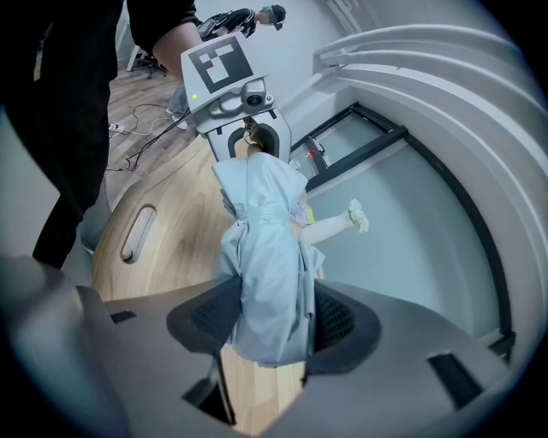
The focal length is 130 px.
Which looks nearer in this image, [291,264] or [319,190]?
[291,264]

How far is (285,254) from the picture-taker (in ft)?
0.332

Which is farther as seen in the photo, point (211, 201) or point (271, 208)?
point (211, 201)

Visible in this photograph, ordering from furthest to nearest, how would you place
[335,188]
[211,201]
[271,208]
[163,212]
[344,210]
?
[335,188]
[344,210]
[211,201]
[163,212]
[271,208]

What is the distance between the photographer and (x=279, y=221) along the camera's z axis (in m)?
0.118

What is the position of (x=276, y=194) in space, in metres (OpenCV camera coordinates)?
(0.002, -0.022, 0.132)

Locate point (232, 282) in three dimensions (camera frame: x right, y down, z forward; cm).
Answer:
(-3.2, 4.9, 8.7)

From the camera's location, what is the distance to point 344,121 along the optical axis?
1.346 m

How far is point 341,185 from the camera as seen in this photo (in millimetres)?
1114

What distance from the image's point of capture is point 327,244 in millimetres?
1008

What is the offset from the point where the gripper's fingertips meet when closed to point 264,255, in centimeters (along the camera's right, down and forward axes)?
(-0.2, -2.2, -0.6)

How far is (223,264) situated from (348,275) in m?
0.970

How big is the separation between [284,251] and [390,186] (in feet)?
3.757

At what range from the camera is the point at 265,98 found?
0.125 m

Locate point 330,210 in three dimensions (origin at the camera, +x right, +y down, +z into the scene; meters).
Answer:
(0.495, -0.047, 1.099)

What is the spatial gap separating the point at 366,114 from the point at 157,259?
1976mm

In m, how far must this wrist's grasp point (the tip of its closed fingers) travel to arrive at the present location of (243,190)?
0.086

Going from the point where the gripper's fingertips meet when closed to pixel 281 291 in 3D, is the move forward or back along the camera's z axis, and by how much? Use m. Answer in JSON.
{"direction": "back", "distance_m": 0.020}

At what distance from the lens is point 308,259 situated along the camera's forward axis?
0.101 metres

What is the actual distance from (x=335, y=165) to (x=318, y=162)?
0.882ft

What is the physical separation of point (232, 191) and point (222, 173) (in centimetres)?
2.7

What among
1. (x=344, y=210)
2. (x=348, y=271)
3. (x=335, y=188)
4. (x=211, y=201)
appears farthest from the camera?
(x=335, y=188)

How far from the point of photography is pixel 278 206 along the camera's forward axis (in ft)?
0.415

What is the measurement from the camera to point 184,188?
10.76 inches

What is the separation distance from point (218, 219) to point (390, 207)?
1068 millimetres

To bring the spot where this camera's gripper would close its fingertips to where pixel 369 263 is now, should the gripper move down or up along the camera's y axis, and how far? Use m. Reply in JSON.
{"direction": "down", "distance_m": 0.264}
